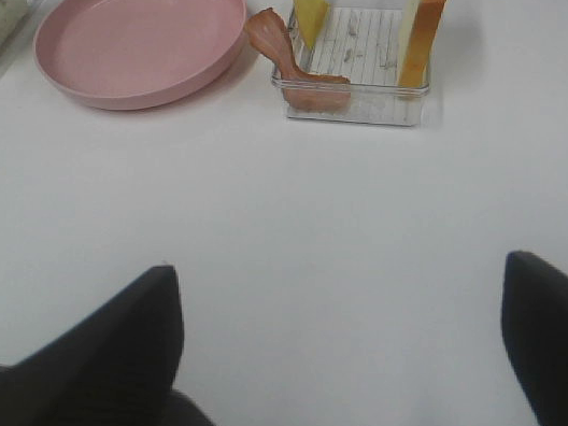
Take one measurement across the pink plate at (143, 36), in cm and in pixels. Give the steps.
Real span: about 19.7 cm
Opposite edges: (37, 59), (245, 17)
Apparent span = sqrt((245 - 37)^2 + (59 - 17)^2) = 212 px
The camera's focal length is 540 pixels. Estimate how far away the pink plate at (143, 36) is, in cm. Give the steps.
Depth = focal length * real span / apparent span = 540 * 19.7 / 212 = 50.2 cm
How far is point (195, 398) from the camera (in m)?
0.333
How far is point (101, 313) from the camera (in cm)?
9.3
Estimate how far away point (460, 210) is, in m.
0.413
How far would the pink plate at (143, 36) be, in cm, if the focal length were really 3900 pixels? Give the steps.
Depth = focal length * real span / apparent span = 3900 * 19.7 / 212 = 362.4 cm
